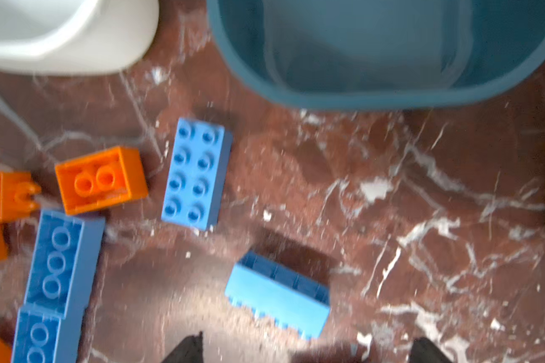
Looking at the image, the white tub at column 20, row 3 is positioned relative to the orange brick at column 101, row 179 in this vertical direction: up.
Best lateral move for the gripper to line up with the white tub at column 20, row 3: left.
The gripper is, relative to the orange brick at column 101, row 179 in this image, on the right.
